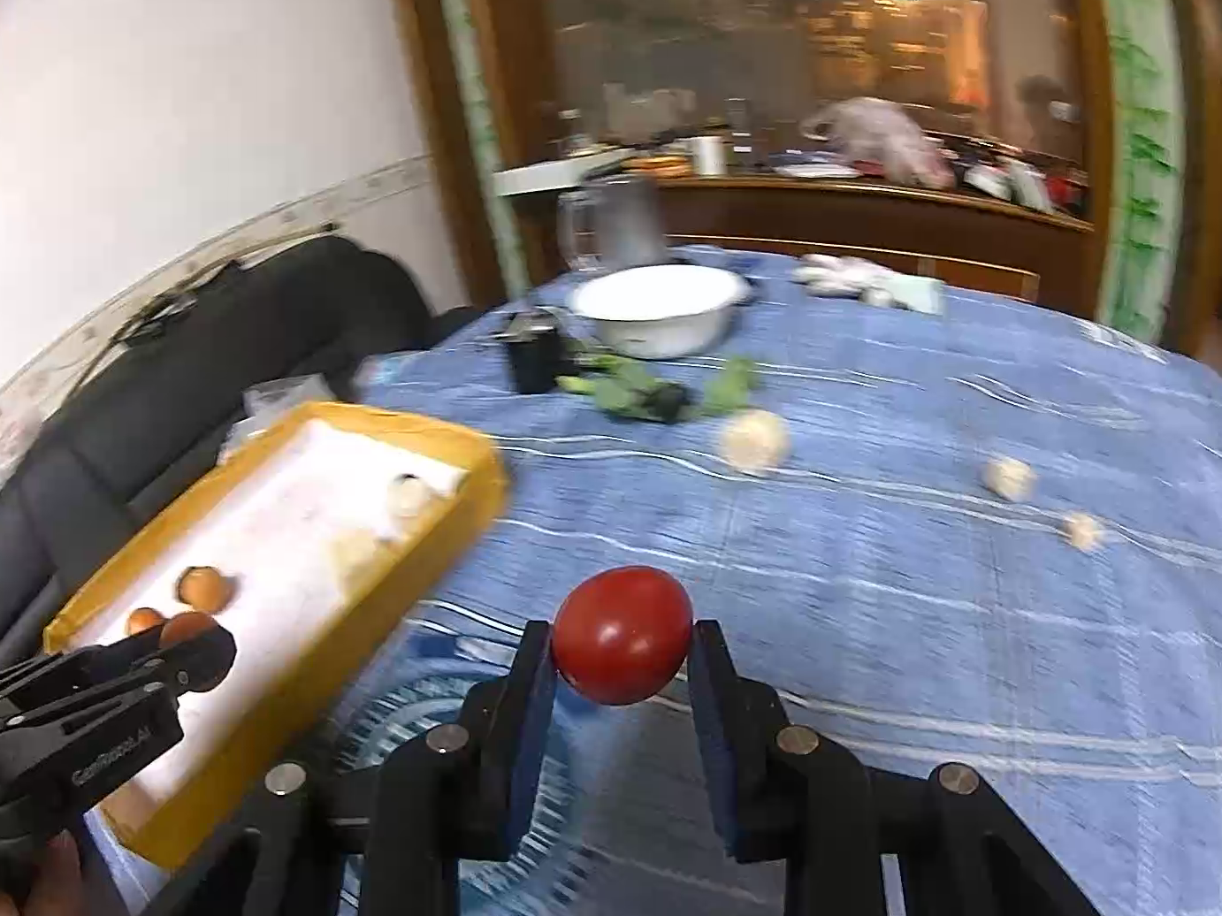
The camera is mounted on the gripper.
[request] Quick check: width of the red tomato, in inches? Leave out the unit.
[reply] 1.1
[request] Estimate how far from the lens the blue tablecloth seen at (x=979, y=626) is. [inches] Leave out the unit.
[reply] 8.6
[request] Estimate the camera's range to the red tomato. [inches] Leave out the unit.
[reply] 4.2
